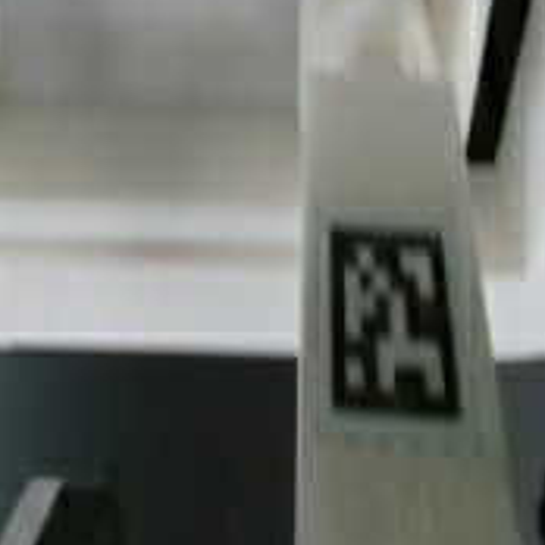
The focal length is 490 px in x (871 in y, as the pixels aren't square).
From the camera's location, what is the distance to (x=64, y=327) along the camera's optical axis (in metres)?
0.150

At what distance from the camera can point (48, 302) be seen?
14.6cm

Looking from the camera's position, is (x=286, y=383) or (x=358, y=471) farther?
(x=286, y=383)

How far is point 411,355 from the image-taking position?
0.078 metres

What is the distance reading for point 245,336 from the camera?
0.495 feet

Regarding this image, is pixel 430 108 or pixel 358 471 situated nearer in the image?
pixel 358 471

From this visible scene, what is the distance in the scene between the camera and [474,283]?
0.270 feet

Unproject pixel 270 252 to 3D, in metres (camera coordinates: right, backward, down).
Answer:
(0.000, -0.140, -0.003)

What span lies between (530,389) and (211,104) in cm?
15.1

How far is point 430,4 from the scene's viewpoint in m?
0.130

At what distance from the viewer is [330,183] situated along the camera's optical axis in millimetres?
90

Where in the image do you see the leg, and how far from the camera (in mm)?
(393,314), 81 mm

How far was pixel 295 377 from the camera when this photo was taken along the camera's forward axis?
205 millimetres

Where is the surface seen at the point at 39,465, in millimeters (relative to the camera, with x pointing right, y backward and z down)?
(-106, -233, 49)

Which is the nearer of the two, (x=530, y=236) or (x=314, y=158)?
(x=314, y=158)

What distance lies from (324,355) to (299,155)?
2.92 inches

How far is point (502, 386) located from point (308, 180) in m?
0.151
